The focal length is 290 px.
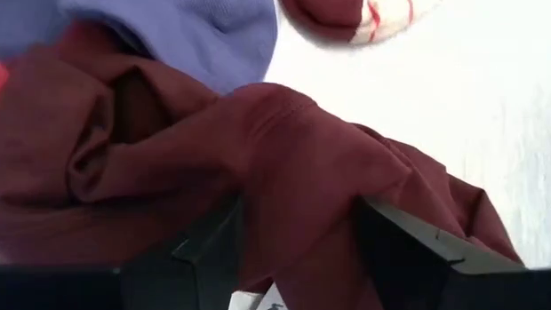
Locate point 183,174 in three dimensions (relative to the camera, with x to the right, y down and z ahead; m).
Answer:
(-0.032, 0.007, 0.100)

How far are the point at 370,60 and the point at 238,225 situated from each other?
11.1cm

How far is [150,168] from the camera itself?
0.098 meters

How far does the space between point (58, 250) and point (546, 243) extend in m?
0.225

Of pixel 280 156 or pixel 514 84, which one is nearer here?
pixel 280 156

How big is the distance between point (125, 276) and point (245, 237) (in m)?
0.070

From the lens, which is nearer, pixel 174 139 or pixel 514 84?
pixel 174 139

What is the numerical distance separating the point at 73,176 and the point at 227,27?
8.8 cm

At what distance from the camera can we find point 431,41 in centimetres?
15.2

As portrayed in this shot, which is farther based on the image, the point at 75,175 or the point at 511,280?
the point at 75,175

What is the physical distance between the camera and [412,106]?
14.9 cm

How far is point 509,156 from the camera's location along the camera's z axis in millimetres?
152

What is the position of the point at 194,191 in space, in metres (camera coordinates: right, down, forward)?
(-0.029, 0.013, 0.103)

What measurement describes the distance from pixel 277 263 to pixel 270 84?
0.211ft

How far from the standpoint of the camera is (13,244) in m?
0.095

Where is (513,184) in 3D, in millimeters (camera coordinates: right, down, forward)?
(126, 16, 152)

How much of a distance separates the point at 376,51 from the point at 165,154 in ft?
0.383

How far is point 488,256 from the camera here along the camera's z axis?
0.204ft

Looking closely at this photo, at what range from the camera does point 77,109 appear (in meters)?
0.101

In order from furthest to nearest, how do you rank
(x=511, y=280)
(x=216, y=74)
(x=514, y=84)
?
(x=514, y=84), (x=216, y=74), (x=511, y=280)

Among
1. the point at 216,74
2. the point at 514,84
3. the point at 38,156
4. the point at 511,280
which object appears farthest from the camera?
the point at 514,84

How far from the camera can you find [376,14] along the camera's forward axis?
138mm

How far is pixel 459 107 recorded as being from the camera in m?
0.151
